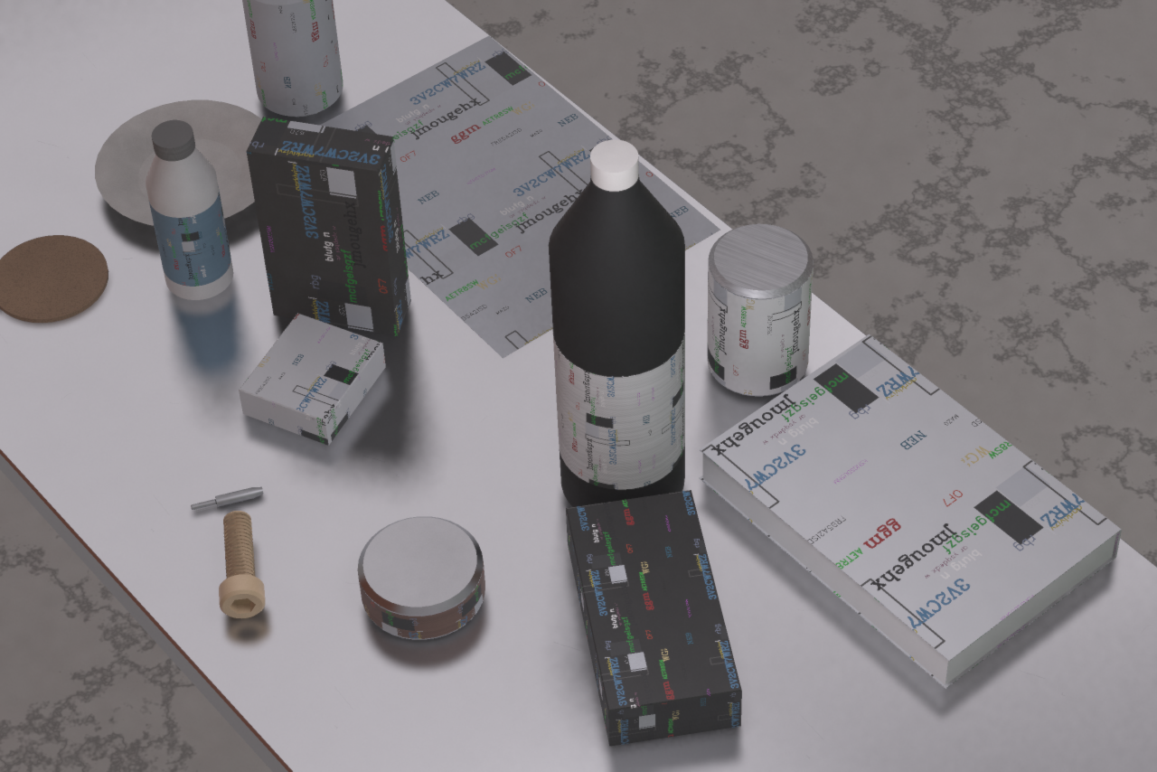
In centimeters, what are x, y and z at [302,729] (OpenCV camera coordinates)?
(-18.1, 22.5, 176.2)

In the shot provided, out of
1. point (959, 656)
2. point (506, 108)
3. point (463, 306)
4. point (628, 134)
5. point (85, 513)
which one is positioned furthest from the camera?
point (628, 134)

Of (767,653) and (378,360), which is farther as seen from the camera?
(378,360)

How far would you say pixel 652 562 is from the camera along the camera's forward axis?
179.4 centimetres

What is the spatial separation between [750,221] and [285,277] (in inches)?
58.58

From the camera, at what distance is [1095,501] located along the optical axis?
3.07m

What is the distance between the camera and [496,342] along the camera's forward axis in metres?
1.99

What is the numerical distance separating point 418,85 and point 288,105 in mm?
110

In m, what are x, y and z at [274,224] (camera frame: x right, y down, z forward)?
(-0.220, -0.117, 1.937)

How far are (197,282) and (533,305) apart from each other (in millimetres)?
253

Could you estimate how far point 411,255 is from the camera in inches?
80.78

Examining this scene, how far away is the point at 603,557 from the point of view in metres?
1.80

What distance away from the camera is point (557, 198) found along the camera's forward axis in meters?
2.09

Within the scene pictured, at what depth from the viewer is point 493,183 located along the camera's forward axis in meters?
2.10

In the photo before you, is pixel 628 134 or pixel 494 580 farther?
pixel 628 134

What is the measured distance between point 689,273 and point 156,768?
3.635 ft

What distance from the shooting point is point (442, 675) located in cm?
178.7
